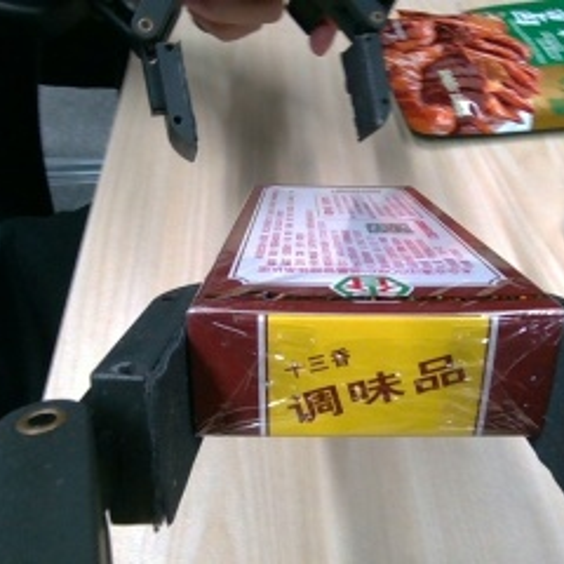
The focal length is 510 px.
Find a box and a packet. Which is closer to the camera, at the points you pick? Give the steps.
Box: pixel (370, 330), depth ≈ 7.7 cm
Packet: pixel (515, 66), depth ≈ 33.2 cm
Compare the depths: 7.7 < 33.2
Closer to the camera: box
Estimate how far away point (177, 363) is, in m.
0.08
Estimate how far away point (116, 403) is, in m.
0.07
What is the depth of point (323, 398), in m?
0.08
